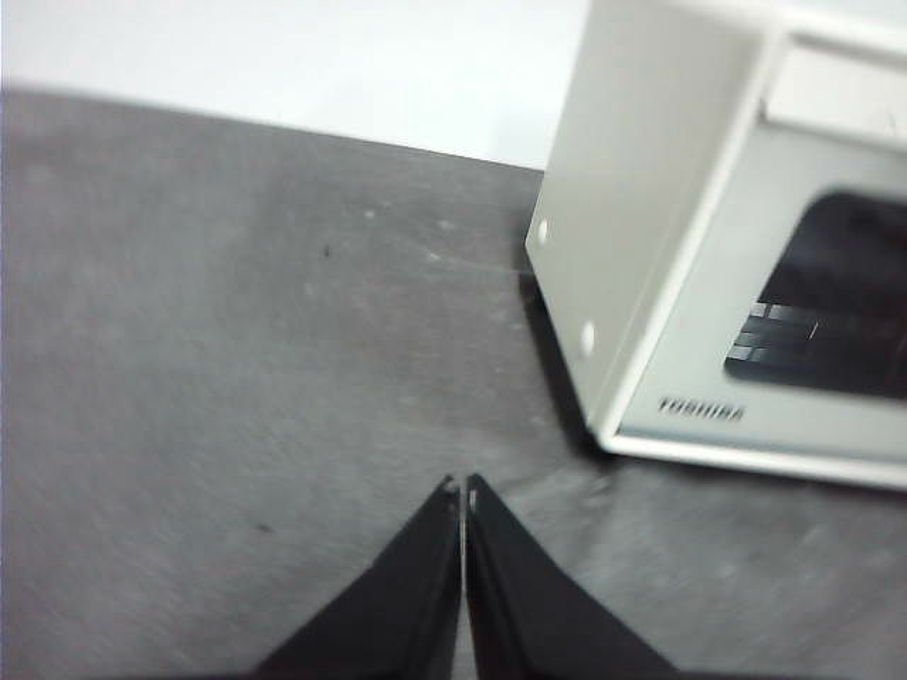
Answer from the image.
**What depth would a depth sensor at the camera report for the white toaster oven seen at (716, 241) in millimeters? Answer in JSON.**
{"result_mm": 237}

